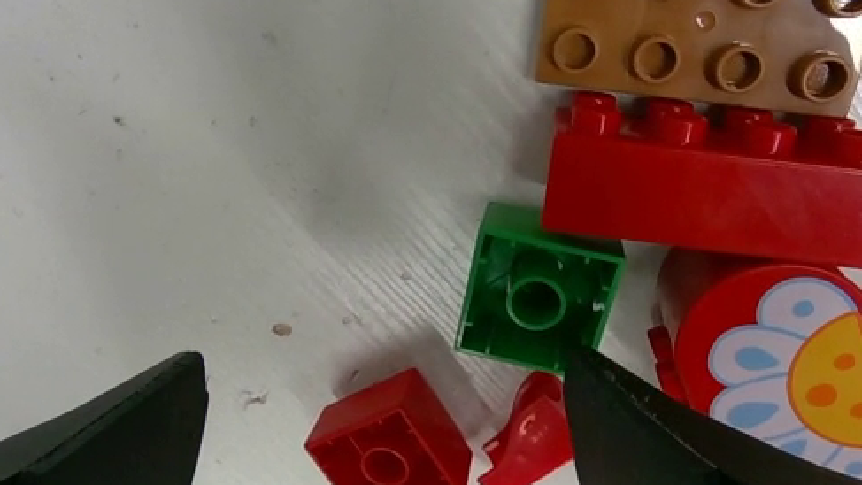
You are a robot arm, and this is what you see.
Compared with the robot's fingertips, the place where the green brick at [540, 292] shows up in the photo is higher.
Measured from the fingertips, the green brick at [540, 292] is 0.040 m away.
